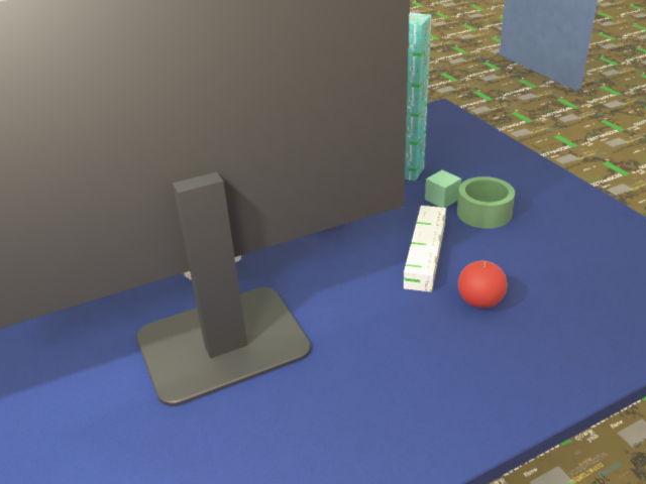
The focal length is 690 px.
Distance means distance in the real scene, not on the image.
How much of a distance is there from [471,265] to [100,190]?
0.536 meters

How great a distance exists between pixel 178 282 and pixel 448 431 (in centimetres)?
50.2

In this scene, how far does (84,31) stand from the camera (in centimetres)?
69.4

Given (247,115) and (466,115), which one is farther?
(466,115)

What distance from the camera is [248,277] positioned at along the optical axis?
3.677 feet

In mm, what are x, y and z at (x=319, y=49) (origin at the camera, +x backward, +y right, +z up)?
(-816, -4, 228)

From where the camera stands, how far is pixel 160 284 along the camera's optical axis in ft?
3.661

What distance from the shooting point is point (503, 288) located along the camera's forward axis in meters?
1.003

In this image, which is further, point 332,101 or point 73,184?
point 332,101

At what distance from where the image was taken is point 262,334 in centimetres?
99.6

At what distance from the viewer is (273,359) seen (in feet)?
3.129

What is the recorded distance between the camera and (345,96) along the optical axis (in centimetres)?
86.5

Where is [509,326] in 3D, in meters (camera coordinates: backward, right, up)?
(-1.000, 0.273, -0.123)

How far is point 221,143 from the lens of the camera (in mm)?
825

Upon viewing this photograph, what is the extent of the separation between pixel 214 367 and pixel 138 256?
0.195 m

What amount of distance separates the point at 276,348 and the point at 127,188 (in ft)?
1.032

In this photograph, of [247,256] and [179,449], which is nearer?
[179,449]
